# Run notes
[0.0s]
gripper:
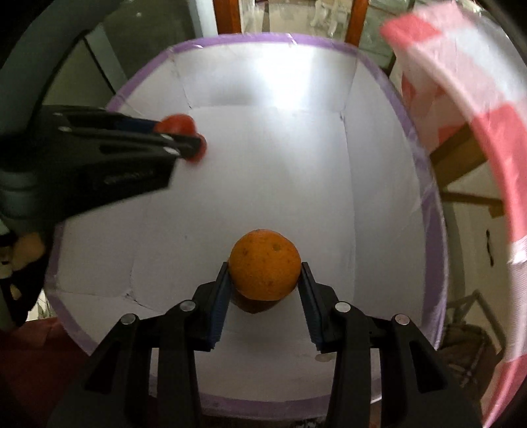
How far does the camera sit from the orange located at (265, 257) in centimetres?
The depth is 10.5 cm.

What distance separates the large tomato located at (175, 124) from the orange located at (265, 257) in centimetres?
Around 11.8 cm, point to point.

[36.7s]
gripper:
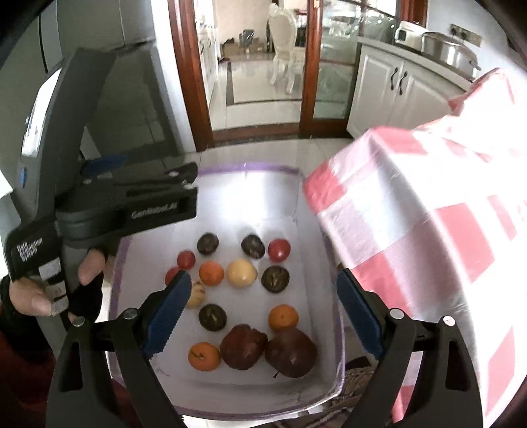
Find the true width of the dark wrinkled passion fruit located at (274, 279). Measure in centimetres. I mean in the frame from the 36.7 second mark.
Around 4.3 cm across.

